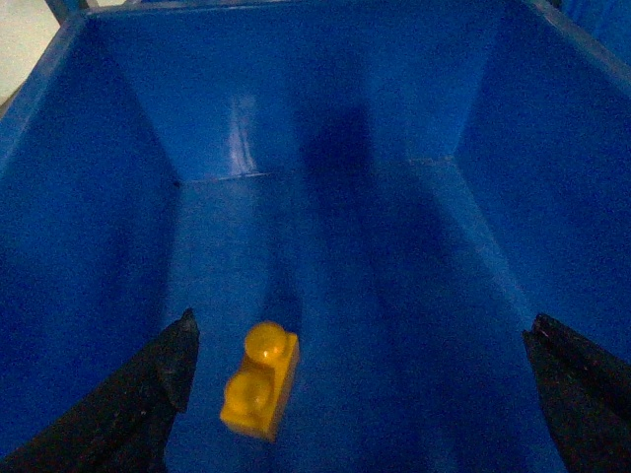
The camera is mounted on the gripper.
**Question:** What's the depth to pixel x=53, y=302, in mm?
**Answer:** 210 millimeters

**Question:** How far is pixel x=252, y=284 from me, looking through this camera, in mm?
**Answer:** 352 millimeters

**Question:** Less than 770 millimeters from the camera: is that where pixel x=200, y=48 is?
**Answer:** yep

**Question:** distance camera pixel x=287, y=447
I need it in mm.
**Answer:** 263 millimeters

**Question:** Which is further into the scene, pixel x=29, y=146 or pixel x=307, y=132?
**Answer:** pixel x=307, y=132

